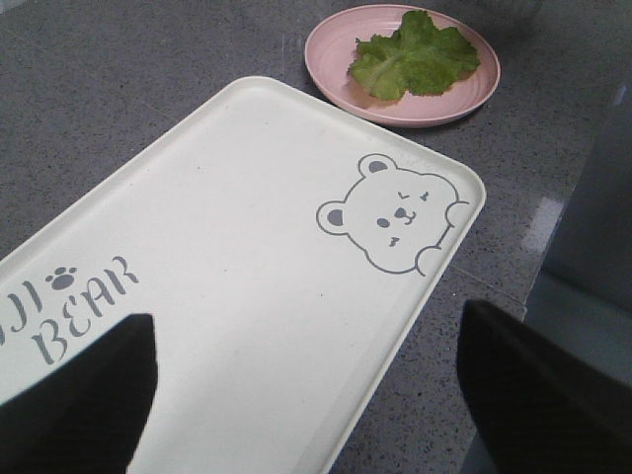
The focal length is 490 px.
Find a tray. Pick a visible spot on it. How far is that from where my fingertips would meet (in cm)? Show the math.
Where the fingertips would meet: at (305, 338), depth ≈ 12.0 cm
Tray: at (262, 229), depth ≈ 39.0 cm
Forward = object depth − fingertip depth = 39.0 − 12.0 = 27.0 cm
Right of the fingertips ≈ -3.4 cm
Down from the fingertips ≈ -2.0 cm
Total distance = √(forward² + right² + down²) = √(27.0² + (-3.4)² + (-2.0)²) = 27.3 cm
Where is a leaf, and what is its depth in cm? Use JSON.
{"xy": [422, 59], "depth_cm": 50.4}
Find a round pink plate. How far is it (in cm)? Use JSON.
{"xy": [330, 44], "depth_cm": 53.2}
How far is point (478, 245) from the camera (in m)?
0.391
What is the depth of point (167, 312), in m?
0.344
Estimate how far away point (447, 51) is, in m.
0.519
